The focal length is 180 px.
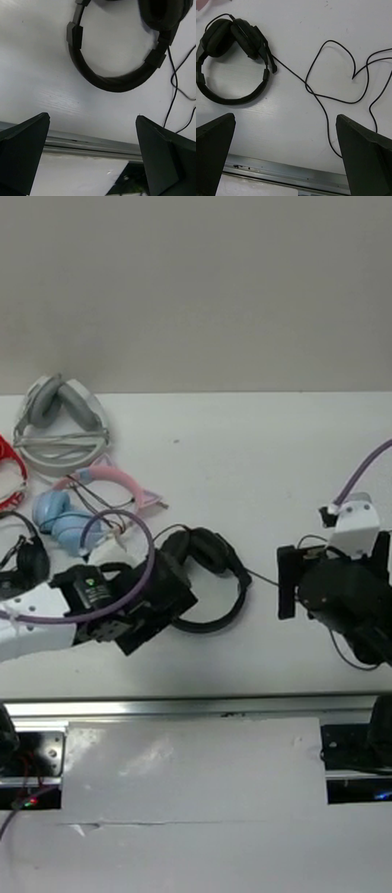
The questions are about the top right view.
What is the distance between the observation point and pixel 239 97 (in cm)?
41.0

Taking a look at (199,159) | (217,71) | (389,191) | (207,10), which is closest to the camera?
(389,191)

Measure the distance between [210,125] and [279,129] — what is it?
0.964 ft

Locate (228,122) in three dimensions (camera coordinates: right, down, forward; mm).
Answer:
(-50, 19, 134)

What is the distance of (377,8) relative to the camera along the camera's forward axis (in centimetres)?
44.9

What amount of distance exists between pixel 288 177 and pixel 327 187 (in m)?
0.085

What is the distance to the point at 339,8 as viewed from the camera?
450 mm

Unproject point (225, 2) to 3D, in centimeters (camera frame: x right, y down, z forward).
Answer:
(-17.8, -24.9, 45.3)

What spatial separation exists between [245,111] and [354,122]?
322 millimetres

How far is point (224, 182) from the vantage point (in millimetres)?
376

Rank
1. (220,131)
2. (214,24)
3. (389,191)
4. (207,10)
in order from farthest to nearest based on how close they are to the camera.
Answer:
(207,10) > (214,24) > (220,131) > (389,191)

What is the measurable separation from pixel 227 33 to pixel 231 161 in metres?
0.281

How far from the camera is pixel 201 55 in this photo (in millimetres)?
381

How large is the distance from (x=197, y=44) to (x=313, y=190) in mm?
443

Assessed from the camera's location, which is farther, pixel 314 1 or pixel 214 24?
pixel 314 1

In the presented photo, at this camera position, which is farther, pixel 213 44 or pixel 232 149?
pixel 232 149

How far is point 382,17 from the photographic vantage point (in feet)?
1.459

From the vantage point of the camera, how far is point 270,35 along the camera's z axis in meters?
0.437

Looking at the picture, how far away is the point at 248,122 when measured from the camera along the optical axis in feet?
1.316

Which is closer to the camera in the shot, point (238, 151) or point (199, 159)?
point (199, 159)

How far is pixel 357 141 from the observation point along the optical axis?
103mm

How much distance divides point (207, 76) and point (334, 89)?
0.303 meters

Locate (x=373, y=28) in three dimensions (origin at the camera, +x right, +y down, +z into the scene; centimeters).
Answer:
(19.8, -17.2, 43.9)
